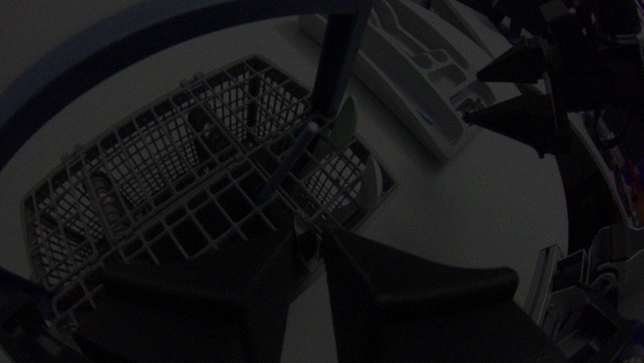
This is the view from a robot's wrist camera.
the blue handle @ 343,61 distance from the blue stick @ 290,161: 6.6 cm
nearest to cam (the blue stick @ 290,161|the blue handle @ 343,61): The blue stick
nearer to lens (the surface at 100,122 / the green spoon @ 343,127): The green spoon @ 343,127
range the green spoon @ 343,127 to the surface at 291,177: 4.4 cm
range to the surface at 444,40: 45.9 cm
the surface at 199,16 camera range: 4.9 cm
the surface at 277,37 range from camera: 38.8 cm
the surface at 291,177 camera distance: 14.2 cm
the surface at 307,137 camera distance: 8.0 cm
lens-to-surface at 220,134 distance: 14.7 cm
